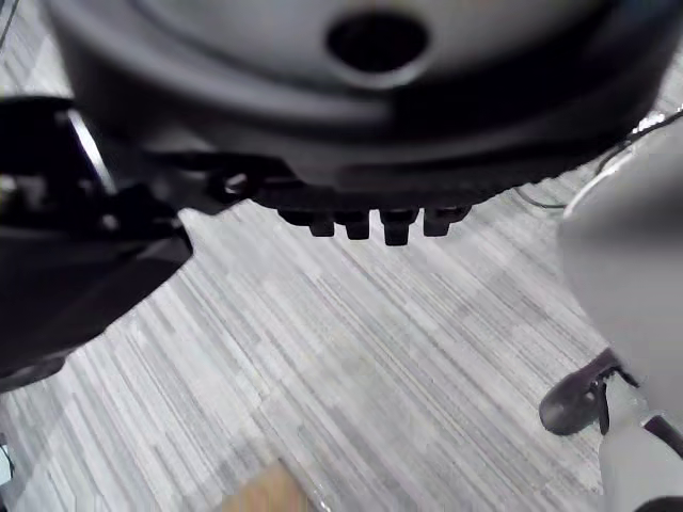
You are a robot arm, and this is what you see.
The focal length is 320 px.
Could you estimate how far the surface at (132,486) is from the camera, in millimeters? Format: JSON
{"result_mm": 835}

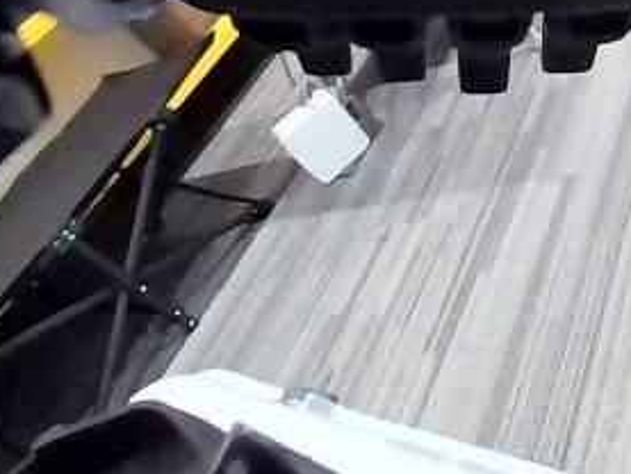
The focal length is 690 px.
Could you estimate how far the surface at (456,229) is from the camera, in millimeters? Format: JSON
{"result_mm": 1126}

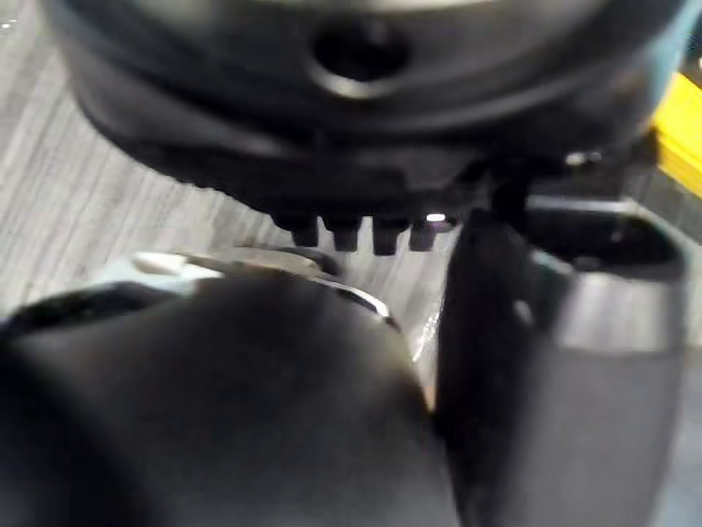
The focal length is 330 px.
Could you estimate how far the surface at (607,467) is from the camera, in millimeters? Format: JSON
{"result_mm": 46}

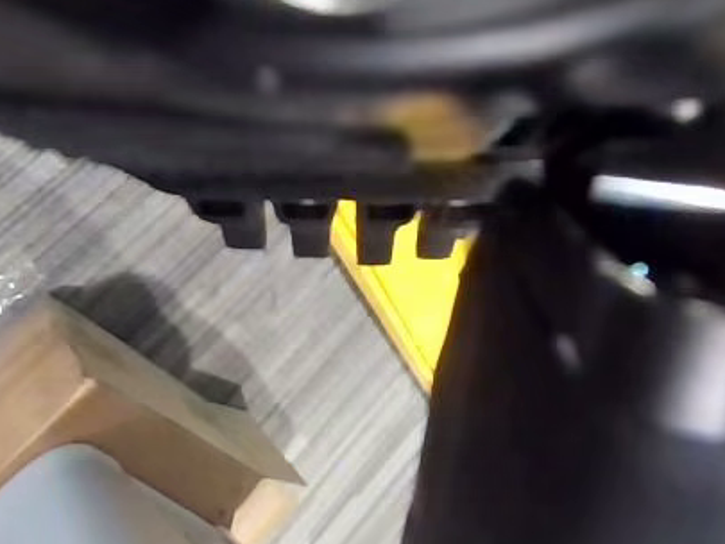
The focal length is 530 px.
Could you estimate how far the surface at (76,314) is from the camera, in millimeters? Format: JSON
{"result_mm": 631}

